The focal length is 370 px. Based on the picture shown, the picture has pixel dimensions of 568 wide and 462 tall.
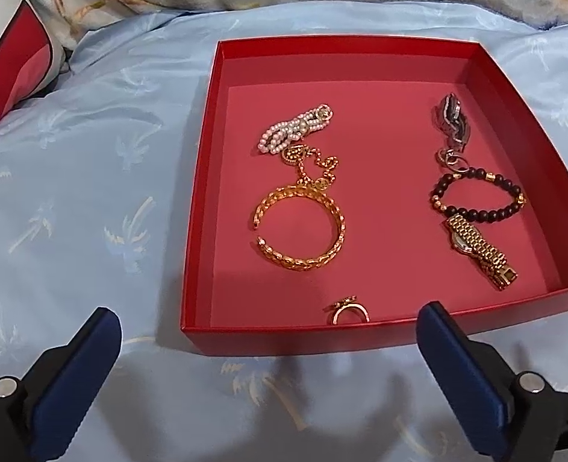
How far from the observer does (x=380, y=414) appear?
0.17 m

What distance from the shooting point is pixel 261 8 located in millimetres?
371

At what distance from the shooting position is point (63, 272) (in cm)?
21.9

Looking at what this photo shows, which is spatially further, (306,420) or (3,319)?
(3,319)

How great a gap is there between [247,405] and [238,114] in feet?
0.72

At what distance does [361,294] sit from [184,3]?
0.39 m

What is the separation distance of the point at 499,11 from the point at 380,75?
0.761 ft

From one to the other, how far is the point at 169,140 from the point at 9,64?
25.0 cm

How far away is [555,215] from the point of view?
209mm

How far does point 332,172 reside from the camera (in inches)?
10.23

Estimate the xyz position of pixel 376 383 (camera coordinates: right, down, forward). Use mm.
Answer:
(49, 81, 181)

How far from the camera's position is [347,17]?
0.35 m

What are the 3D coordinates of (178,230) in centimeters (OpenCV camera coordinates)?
(-6.9, 0.0, 23.8)

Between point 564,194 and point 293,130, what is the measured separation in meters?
0.20

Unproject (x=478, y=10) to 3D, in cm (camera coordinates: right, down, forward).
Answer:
(24.0, -25.7, 34.4)

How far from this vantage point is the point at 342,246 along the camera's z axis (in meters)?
0.23

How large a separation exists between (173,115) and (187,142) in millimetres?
37

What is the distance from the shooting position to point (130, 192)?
25.7cm

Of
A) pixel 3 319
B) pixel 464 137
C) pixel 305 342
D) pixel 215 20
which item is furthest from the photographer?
pixel 215 20

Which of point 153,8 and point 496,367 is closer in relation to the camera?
point 496,367

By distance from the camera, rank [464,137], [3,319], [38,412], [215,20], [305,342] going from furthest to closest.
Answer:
[215,20] → [464,137] → [3,319] → [305,342] → [38,412]

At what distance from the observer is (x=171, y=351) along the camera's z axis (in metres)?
0.19

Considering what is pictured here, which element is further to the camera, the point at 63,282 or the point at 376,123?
the point at 376,123
